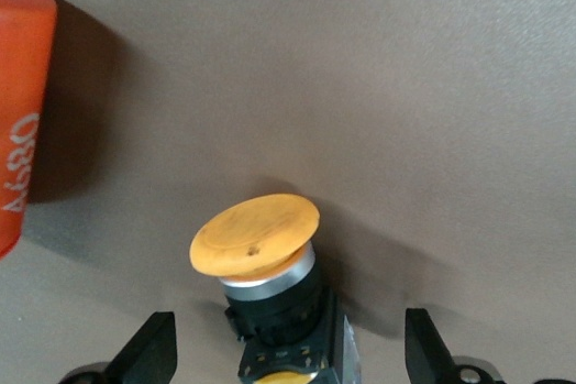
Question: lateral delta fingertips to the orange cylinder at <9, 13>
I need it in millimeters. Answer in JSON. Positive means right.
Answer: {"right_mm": -61}

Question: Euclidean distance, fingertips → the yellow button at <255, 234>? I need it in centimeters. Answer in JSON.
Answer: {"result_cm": 6.1}

